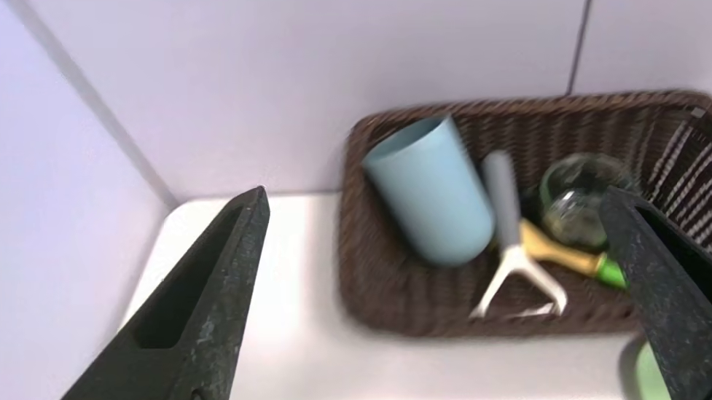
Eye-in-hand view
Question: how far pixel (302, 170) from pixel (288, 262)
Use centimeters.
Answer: It comes to 9.3 centimeters.

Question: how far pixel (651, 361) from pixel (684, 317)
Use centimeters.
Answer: It comes to 30.1 centimeters.

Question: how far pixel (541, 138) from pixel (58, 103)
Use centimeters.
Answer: It comes to 39.2 centimeters.

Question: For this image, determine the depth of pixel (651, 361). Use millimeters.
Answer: Its depth is about 320 millimeters.

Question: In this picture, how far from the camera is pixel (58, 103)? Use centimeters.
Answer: 38.8 centimeters, roughly.

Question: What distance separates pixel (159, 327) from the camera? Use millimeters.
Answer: That's 81 millimeters.

